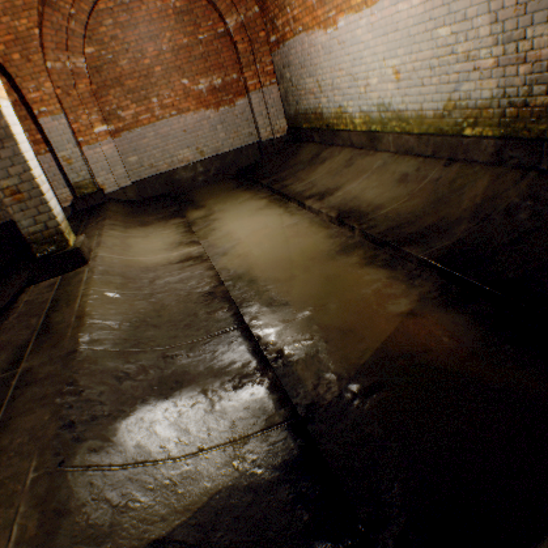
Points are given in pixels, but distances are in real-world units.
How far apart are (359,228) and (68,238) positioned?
3.43 metres

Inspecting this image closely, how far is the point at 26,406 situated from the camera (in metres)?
2.55

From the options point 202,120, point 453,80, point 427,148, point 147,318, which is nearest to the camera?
point 147,318

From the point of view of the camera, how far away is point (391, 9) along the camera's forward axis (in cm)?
528

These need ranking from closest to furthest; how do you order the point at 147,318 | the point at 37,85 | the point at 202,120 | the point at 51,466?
the point at 51,466
the point at 147,318
the point at 37,85
the point at 202,120

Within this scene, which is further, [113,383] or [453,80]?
[453,80]

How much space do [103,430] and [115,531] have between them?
0.68 m

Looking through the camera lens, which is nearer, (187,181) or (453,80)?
(453,80)

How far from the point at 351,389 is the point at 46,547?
5.83 feet

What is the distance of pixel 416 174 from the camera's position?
5.24 meters

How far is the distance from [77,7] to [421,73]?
6.87m

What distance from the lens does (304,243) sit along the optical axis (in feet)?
16.8

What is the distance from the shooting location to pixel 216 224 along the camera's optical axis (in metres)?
6.96

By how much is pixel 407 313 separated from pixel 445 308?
0.91ft

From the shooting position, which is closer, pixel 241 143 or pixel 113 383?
pixel 113 383

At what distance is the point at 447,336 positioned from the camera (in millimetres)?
2854

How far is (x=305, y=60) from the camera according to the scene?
26.4ft

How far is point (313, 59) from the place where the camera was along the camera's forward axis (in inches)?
304

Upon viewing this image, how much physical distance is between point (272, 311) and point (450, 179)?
255cm

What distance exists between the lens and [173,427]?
2.44 metres

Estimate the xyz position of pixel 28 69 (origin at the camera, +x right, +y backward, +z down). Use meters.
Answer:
(-4.55, -8.00, -3.74)

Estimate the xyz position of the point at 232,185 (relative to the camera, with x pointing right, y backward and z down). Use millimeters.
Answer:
(-939, -9535, -1957)

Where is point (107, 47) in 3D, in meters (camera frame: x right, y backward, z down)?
(-3.41, -8.91, -4.61)
